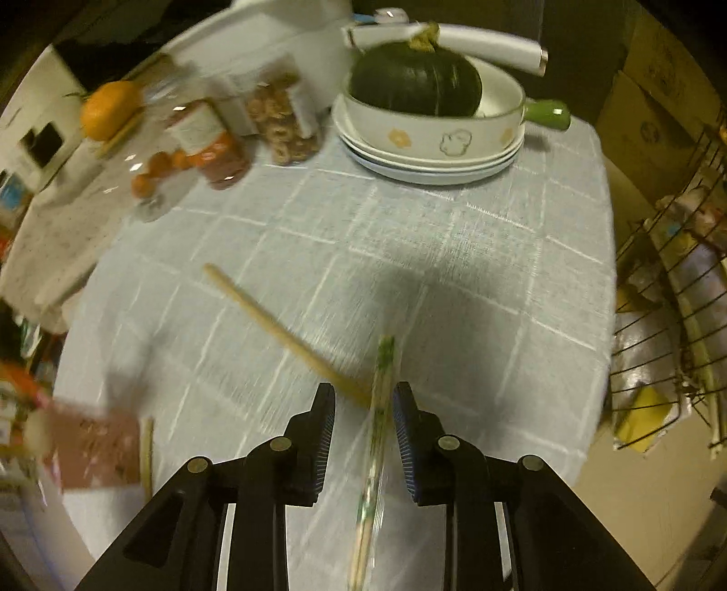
Q: The plastic-wrapped chopsticks at <379, 400>: less than 36 centimeters from camera?
A: yes
Q: I'm wondering how far the green squash at <416, 86> is from the bare wooden chopstick at <282, 331>. Use cm. Leave out the unit.
A: 19.0
Q: i need the depth for the spot at <178, 177>
Use cm. Leave out the unit.
A: 28.3
Q: Which one is closer to the lens, the spot at <381, 516> or the bare wooden chopstick at <282, 331>, in this image?
A: spot at <381, 516>
